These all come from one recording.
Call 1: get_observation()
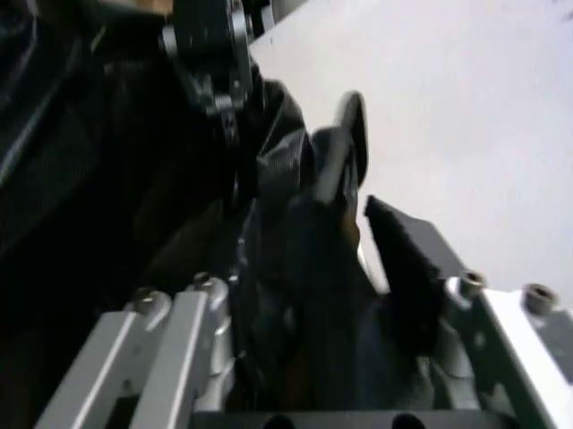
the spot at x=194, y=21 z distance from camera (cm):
13.1
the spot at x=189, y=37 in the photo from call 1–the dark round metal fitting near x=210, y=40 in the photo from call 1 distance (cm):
1.0
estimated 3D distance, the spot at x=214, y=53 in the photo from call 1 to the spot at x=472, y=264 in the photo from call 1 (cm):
45.0
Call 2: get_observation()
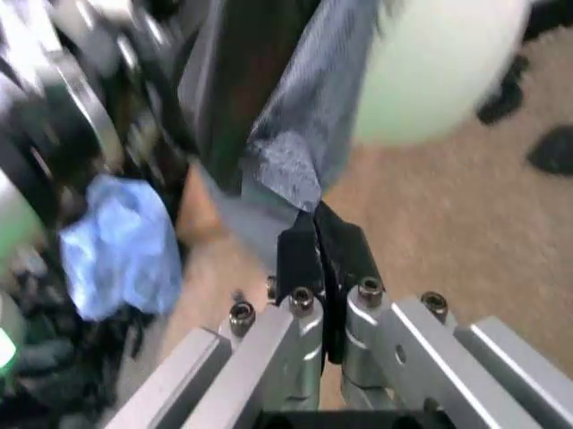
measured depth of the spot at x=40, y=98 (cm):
16.9
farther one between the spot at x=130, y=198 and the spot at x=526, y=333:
spot at x=130, y=198
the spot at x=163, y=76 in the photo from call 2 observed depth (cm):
21.3
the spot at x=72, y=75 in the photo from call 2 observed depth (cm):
18.6
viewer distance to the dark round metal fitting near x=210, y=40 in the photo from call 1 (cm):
13.2
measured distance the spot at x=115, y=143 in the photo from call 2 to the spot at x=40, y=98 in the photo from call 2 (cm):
4.5
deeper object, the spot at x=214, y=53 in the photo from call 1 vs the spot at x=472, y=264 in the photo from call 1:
spot at x=472, y=264 in the photo from call 1
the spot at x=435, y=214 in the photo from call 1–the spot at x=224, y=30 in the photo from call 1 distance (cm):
45.2
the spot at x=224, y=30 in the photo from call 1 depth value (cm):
13.2
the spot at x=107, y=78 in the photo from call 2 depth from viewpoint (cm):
19.8
